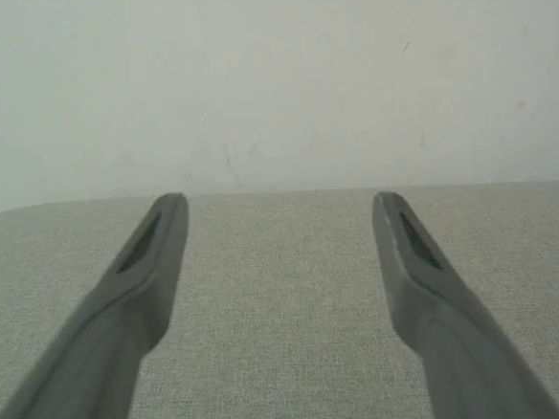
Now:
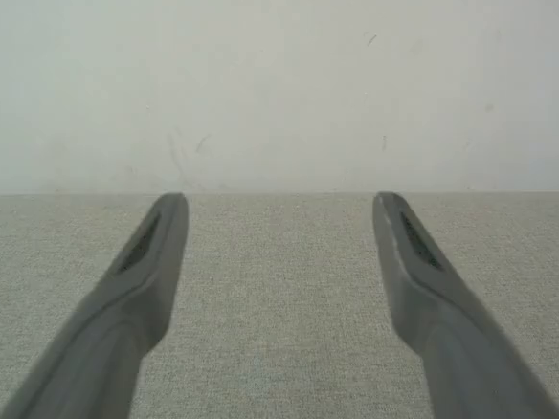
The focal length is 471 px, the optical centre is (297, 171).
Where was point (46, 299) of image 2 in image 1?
hidden
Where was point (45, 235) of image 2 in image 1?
[129, 229]
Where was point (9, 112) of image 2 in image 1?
[82, 127]
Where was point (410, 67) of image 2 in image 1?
[442, 70]
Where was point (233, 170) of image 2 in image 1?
[281, 173]
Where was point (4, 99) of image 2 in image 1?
[78, 115]
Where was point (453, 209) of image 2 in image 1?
[488, 198]
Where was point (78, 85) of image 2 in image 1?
[142, 101]
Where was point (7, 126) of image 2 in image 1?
[80, 140]
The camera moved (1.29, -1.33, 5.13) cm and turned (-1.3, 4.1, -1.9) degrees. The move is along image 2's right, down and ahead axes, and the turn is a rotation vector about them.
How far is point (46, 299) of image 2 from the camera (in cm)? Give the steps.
Match in image 1: hidden, so can't triangulate
Estimated depth ≈ 30.3 cm
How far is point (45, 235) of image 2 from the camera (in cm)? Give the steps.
Match in image 1: (129, 229)
Lens distortion: small
Corrected for the turn = (129, 229) rotated by (1.3, -4.1, 1.9) degrees = (89, 213)
Parallax in x = 89 − 45 = 44 px
Pixels from centre = 89 − 297 = -208 px
Depth = (focal length × move right − pixels from centre × move ahead) ÷ parallax = (471 × 1.29 − (-208) × 5.13) ÷ 44 = (607.59 − (-1067.04)) ÷ 44 = 1674.63 ÷ 44 = 38.1 cm
